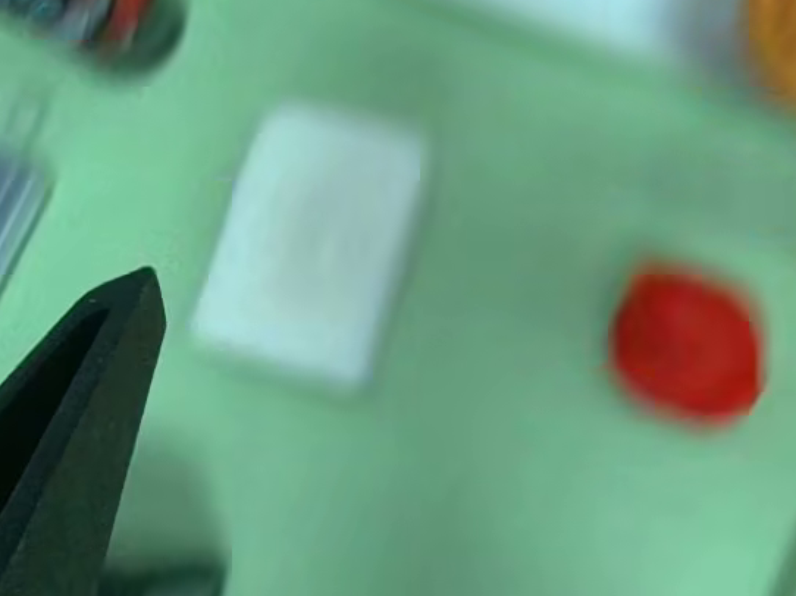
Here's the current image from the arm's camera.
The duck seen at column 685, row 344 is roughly 5 centimetres across.
